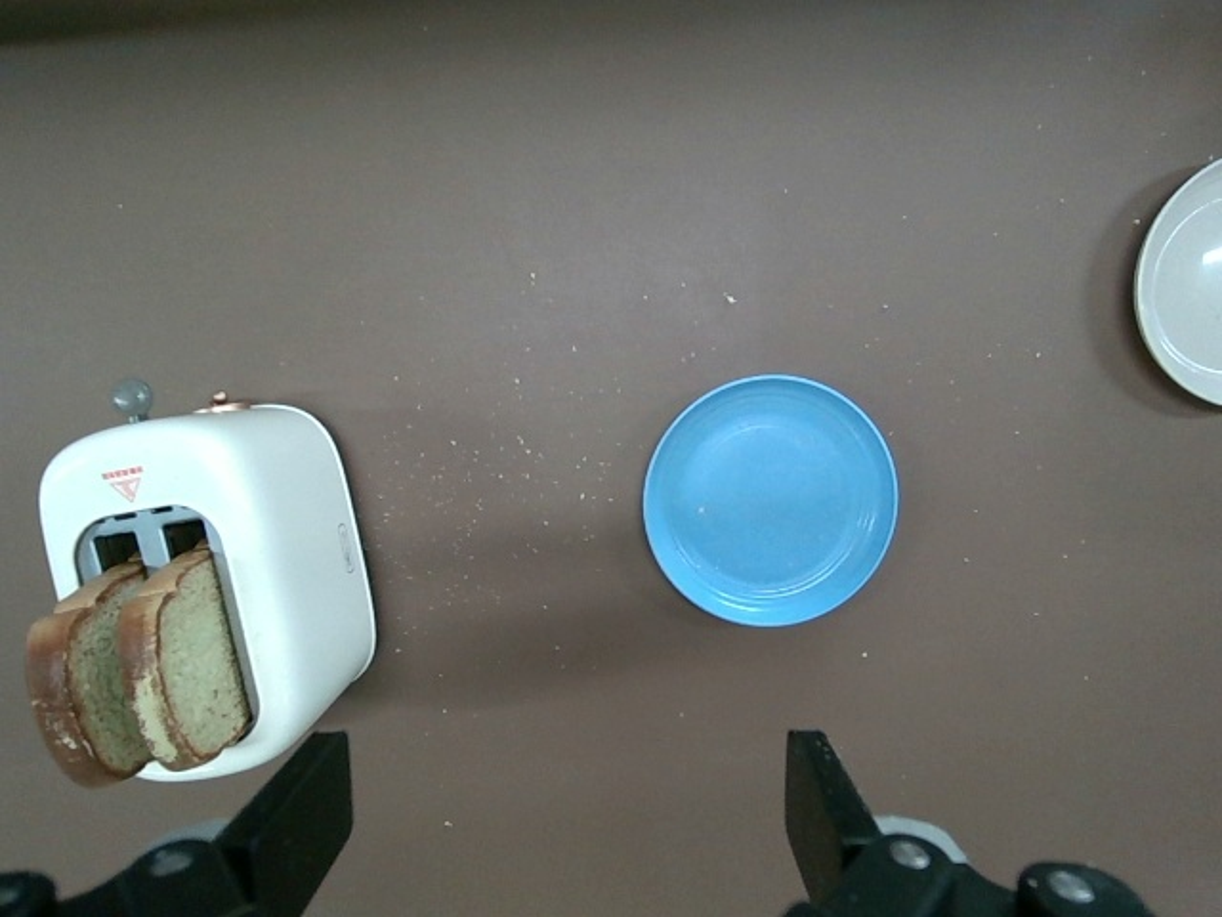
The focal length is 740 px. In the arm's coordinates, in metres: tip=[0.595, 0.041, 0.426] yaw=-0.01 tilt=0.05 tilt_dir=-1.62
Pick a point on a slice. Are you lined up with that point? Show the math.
Slice: pixel (176, 640)
Going straight down, the gripper lands at: (606, 469)
Gap right in the image ≈ -0.223 m
Gap up in the image ≈ -0.055 m
Image right, in the arm's axes = (cos(yaw), sin(yaw)) = (cos(-0.01), sin(-0.01)) = (1.000, -0.010)
Image up, in the arm's axes = (-sin(yaw), cos(yaw)) = (0.010, 1.000)
Move = gap right × image right + gap up × image up = -0.223 × (1.000, -0.010) + (-0.055) × (0.010, 1.000) = (-0.224, -0.053) m
New position = tip + move = (0.595, 0.041) + (-0.224, -0.053) = (0.371, -0.012) m
Length of the move = √((-0.224)² + (-0.053)²) = 0.230 m
Lined up (within 0.02 m)? 0.230 ≥ 0.02, so no
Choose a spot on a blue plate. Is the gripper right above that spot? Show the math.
Blue plate: pixel (770, 482)
Going straight down, the gripper lands at: (606, 469)
Gap right in the image ≈ 0.131 m
Gap up in the image ≈ -0.013 m
Image right, in the arm's axes = (cos(yaw), sin(yaw)) = (cos(-0.01), sin(-0.01)) = (1.000, -0.010)
Image up, in the arm's axes = (-sin(yaw), cos(yaw)) = (0.010, 1.000)
Move = gap right × image right + gap up × image up = 0.131 × (1.000, -0.010) + (-0.013) × (0.010, 1.000) = (0.131, -0.014) m
New position = tip + move = (0.595, 0.041) + (0.131, -0.014) = (0.726, 0.027) m
Length of the move = √(0.131² + (-0.014)²) = 0.132 m
Lined up (within 0.02 m)? 0.132 ≥ 0.02, so no
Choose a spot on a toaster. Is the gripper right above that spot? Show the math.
Toaster: pixel (235, 476)
Going straight down, the gripper lands at: (606, 469)
Gap right in the image ≈ -0.215 m
Gap up in the image ≈ 0.023 m
Image right, in the arm's axes = (cos(yaw), sin(yaw)) = (cos(-0.01), sin(-0.01)) = (1.000, -0.010)
Image up, in the arm's axes = (-sin(yaw), cos(yaw)) = (0.010, 1.000)
Move = gap right × image right + gap up × image up = -0.215 × (1.000, -0.010) + 0.023 × (0.010, 1.000) = (-0.215, 0.025) m
New position = tip + move = (0.595, 0.041) + (-0.215, 0.025) = (0.380, 0.066) m
Length of the move = √((-0.215)² + 0.025²) = 0.216 m
Lined up (within 0.02 m)? 0.216 ≥ 0.02, so no
